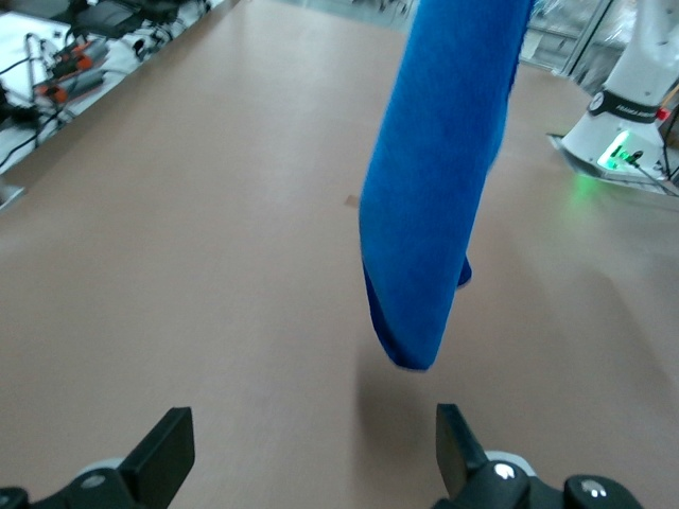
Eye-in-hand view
depth check: the spot at pixel (595, 414) vs the spot at pixel (643, 22), which is farther
Answer: spot at pixel (643, 22)
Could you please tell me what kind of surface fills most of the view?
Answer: A smooth brown tabletop
Need the closer of the spot at pixel (477, 105) and the spot at pixel (111, 231) to the camera.
Answer: spot at pixel (477, 105)
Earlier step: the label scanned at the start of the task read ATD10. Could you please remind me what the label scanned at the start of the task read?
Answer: The label scanned at the start of the task read ATD10.
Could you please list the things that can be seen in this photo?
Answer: A hanging blue cloth, a brown tabletop, black gripper fingers, a white robot base with a green light, and some cables and tools are in view.
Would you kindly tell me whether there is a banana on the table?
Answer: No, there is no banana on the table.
Depth reading at the towel at (439, 180) (m)? Number only.
Answer: 0.219
Is the spot at pixel (212, 332) nearer than 0.3 meters to the camera or not? Yes or no?
Answer: No.
